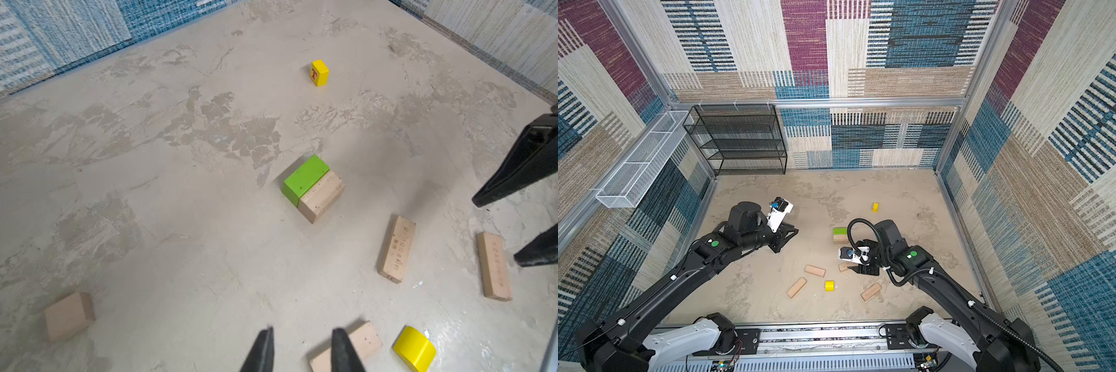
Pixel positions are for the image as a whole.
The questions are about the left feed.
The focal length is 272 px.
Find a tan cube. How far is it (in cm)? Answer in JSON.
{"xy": [68, 315], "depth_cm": 25.8}
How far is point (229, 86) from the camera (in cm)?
45.8
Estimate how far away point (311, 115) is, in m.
0.448
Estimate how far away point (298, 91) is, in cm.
47.1
